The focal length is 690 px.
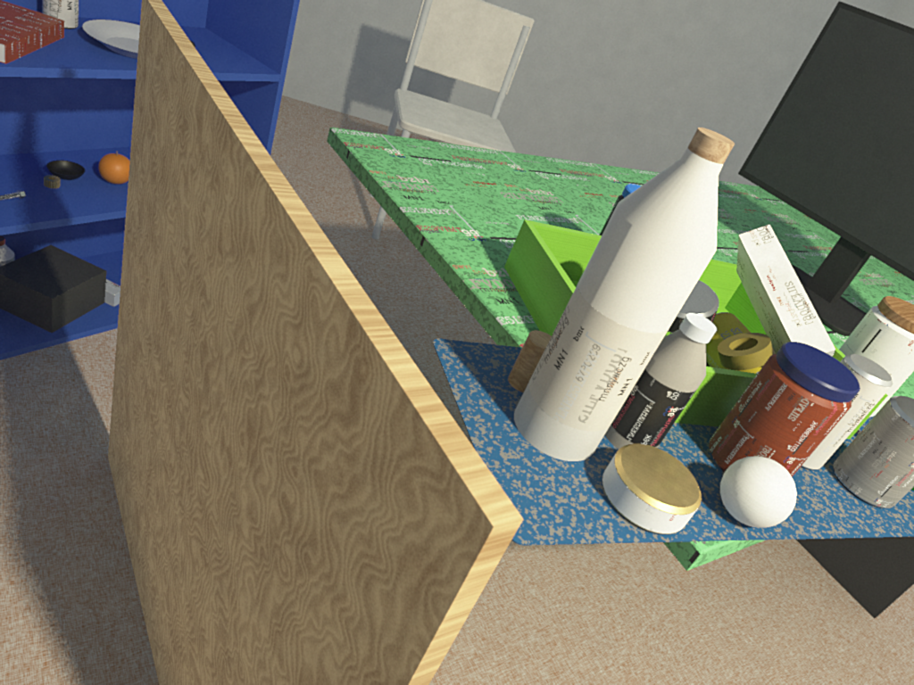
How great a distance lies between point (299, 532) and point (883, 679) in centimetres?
167.9

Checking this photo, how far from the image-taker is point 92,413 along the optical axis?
149.0 centimetres

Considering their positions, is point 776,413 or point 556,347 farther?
point 776,413

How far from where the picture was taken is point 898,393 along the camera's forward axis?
1.055 meters

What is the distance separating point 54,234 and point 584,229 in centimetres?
140.6

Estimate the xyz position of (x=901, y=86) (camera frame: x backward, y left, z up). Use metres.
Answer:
(-1.141, -0.738, 0.427)

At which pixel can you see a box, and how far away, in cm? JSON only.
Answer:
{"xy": [777, 292], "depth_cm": 80.5}

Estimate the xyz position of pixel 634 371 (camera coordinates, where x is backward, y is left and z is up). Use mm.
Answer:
(-601, -155, -25)

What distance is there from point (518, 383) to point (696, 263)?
0.241 metres

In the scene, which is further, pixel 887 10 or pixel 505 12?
pixel 887 10

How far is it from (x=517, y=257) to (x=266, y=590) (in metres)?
0.514

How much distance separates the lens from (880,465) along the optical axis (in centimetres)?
74.3

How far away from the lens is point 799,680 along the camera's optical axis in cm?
153.5

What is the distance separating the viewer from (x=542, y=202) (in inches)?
48.36

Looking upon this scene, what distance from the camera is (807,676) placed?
1.554 m

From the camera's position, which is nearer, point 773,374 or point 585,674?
point 773,374

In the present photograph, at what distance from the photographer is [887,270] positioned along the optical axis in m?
1.643

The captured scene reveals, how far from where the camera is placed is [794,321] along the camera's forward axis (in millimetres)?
785

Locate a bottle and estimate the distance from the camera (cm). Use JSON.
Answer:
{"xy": [664, 385], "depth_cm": 64.7}
